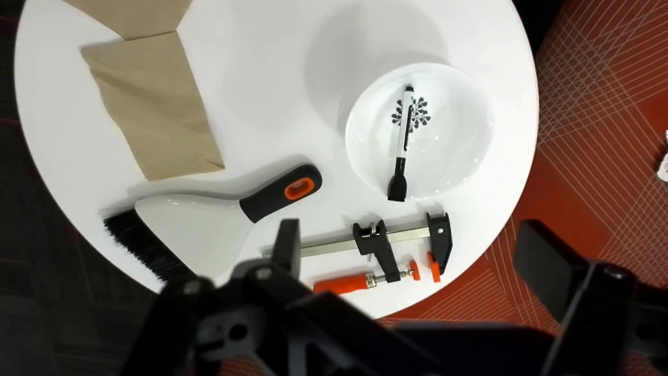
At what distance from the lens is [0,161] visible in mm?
1352

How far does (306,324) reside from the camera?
0.088 metres

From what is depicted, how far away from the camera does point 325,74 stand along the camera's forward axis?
1.381ft

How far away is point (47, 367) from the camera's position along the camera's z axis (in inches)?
79.73

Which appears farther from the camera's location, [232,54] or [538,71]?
[538,71]

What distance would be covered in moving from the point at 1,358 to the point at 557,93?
8.655 ft

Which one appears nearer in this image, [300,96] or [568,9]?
[300,96]

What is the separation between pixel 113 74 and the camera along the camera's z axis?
0.420 metres

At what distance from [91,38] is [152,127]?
0.338ft

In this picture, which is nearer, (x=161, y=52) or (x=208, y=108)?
(x=161, y=52)

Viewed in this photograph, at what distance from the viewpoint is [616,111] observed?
28.97 inches

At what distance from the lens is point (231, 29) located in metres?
0.398

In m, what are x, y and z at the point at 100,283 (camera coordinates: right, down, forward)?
(-0.987, 0.404, 1.681)

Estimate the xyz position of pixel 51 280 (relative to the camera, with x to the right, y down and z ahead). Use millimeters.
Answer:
(-1193, 393, 1683)

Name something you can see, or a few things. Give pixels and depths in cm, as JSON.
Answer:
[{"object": "black-and-white marker", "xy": [405, 121], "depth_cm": 41.5}, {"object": "bar clamp", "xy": [380, 247], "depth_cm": 52.0}, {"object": "round white table", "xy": [268, 100], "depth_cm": 43.5}, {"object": "white bowl", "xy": [453, 139], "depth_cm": 44.4}, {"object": "white brush", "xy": [197, 226], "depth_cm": 49.9}]

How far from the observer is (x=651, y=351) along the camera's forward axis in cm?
11.5

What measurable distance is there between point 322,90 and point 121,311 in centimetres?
176.2

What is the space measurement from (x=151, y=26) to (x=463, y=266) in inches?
19.01
